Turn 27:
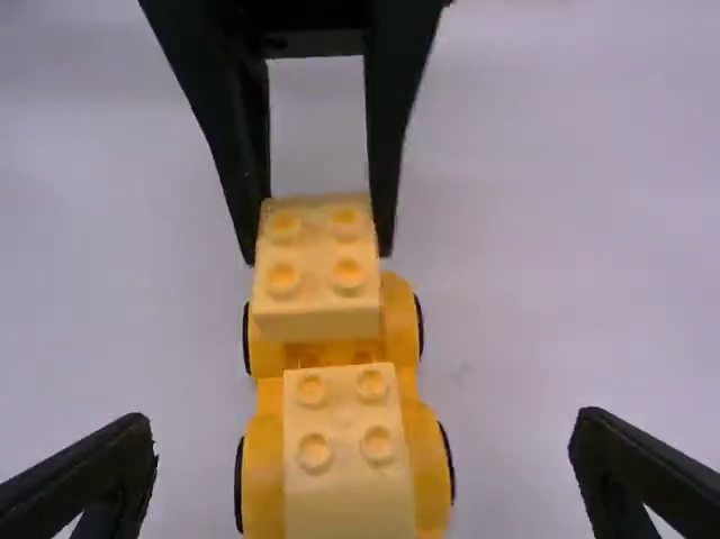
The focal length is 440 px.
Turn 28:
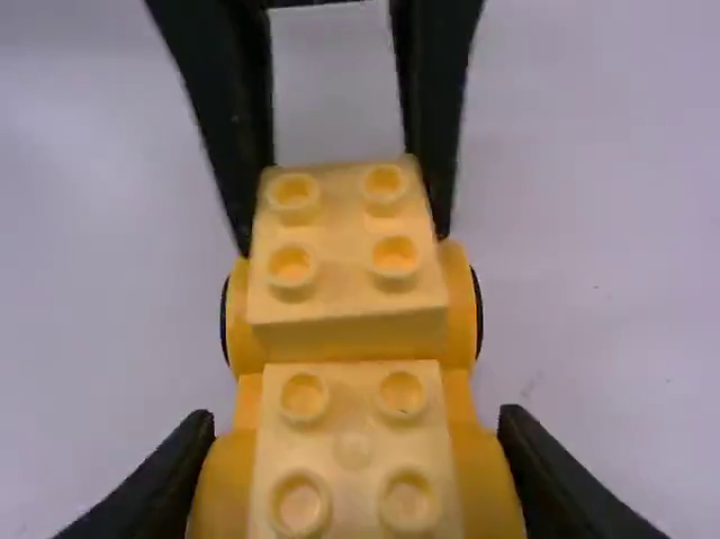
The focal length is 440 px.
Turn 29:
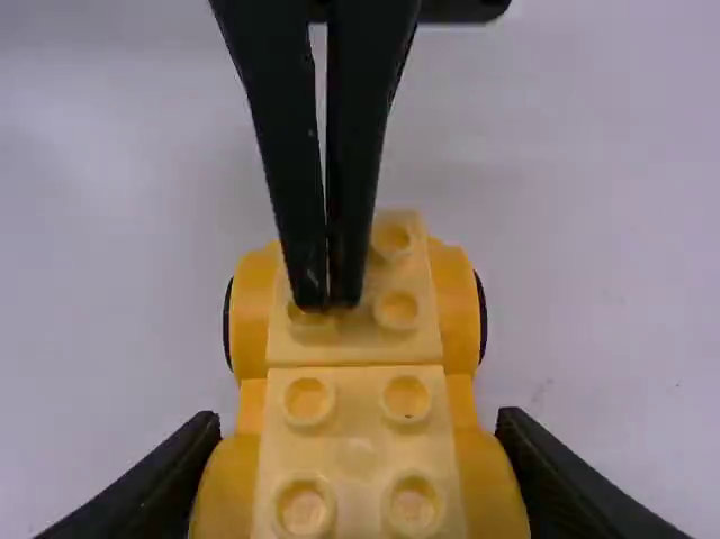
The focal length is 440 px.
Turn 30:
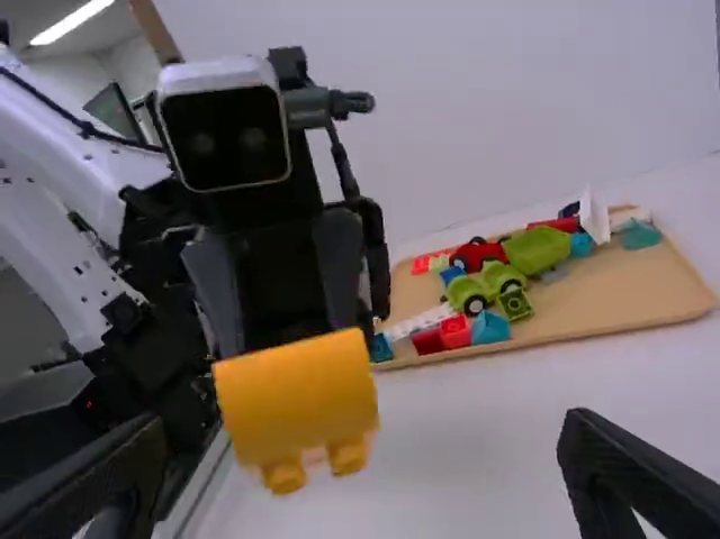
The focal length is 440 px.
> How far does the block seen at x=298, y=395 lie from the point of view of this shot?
~9.4 centimetres
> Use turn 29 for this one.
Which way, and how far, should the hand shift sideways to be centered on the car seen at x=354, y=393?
0.2 centimetres to the left
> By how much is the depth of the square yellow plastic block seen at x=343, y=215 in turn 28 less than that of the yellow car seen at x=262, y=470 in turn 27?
3.1 centimetres
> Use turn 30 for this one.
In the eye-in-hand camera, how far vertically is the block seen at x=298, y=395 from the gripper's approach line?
0.8 centimetres up
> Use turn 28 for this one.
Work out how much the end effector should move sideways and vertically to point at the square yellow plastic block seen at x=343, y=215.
0.4 centimetres to the left, then 4.6 centimetres up
